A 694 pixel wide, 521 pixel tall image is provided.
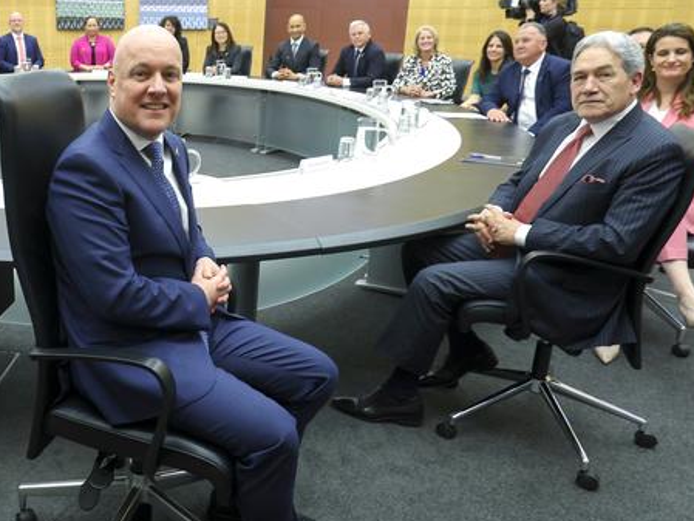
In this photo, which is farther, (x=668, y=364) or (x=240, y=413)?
(x=668, y=364)

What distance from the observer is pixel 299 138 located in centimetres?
674

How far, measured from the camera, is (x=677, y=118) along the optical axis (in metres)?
3.21

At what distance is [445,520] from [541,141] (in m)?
1.42

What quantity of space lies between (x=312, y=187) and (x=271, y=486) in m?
1.42

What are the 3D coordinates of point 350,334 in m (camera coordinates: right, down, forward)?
(0.01, 0.33, 3.13)

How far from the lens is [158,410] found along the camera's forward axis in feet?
4.67

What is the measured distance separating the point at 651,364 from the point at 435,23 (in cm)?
683

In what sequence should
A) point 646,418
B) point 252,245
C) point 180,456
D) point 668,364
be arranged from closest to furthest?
point 180,456 → point 252,245 → point 646,418 → point 668,364

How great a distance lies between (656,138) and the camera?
211 cm

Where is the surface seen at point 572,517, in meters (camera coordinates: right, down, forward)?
(0.64, 0.72, 2.02)

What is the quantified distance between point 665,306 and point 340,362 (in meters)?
1.82

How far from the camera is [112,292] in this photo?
1.41 metres

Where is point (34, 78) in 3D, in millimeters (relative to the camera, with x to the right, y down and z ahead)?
(-652, -381, 1470)

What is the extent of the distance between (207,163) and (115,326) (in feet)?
17.1

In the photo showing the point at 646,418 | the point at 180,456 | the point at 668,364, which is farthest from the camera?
the point at 668,364

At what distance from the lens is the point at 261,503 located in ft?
4.77

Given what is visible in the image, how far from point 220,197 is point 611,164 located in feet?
4.19

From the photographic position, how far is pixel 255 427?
1419mm

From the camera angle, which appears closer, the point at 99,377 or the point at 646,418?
the point at 99,377

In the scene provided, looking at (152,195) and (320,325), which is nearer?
(152,195)

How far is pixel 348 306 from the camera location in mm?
3416

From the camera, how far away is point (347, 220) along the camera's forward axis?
2276mm
